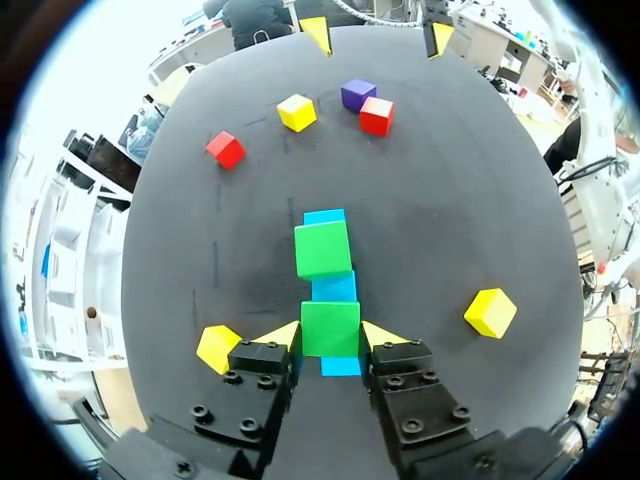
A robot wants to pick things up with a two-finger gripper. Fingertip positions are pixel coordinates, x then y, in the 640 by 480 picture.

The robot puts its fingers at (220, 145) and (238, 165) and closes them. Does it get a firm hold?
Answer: Yes

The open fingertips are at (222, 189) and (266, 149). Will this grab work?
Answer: No

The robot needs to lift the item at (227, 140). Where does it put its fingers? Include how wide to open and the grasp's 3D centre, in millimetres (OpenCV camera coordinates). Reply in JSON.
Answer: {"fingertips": [[206, 178], [255, 134]], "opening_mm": 79, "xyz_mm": [-118, -106, 214]}

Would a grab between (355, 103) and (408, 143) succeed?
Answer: No

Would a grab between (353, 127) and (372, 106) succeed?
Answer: No

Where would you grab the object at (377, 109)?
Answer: [[379, 137], [397, 115]]

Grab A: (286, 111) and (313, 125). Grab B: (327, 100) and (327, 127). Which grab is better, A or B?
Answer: A

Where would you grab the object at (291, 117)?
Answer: [[289, 132], [320, 111]]

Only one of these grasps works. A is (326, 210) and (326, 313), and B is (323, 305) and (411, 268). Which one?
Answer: A

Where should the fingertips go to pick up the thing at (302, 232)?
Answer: [[292, 262], [366, 255]]

